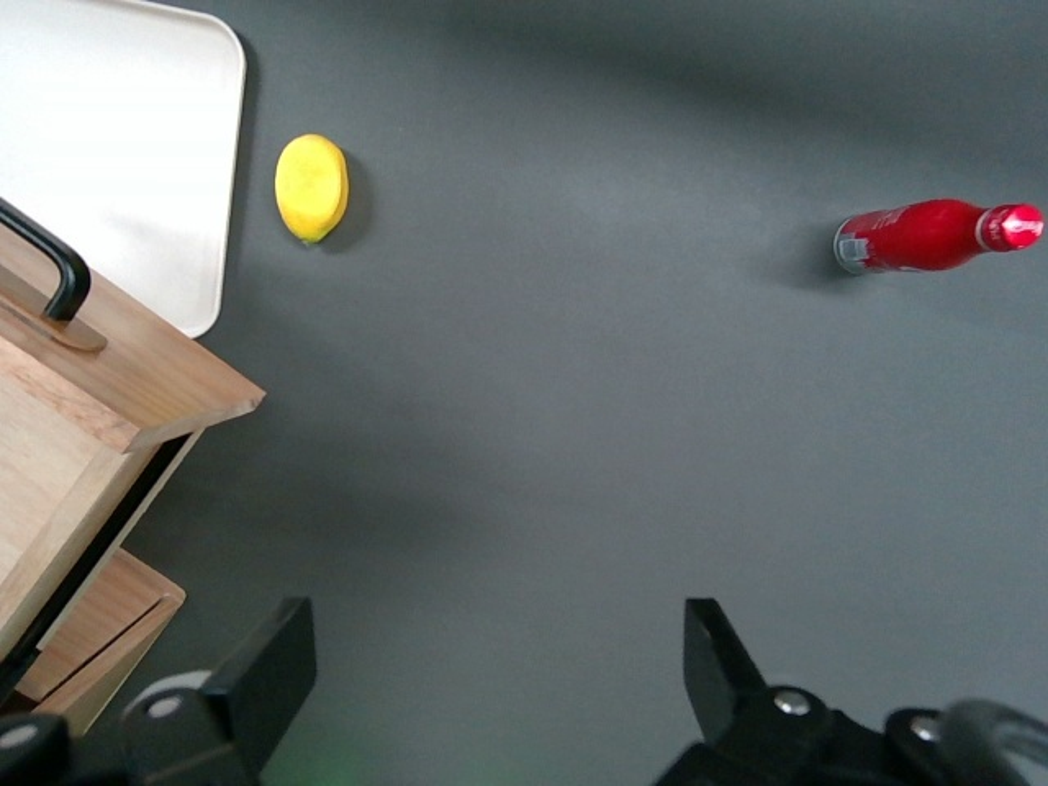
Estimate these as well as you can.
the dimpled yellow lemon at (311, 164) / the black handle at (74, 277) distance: 24.5 centimeters
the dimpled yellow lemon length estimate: 8.5 centimeters
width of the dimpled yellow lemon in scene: 5.8 centimeters
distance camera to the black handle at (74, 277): 29.8 centimeters
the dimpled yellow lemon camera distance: 50.3 centimeters
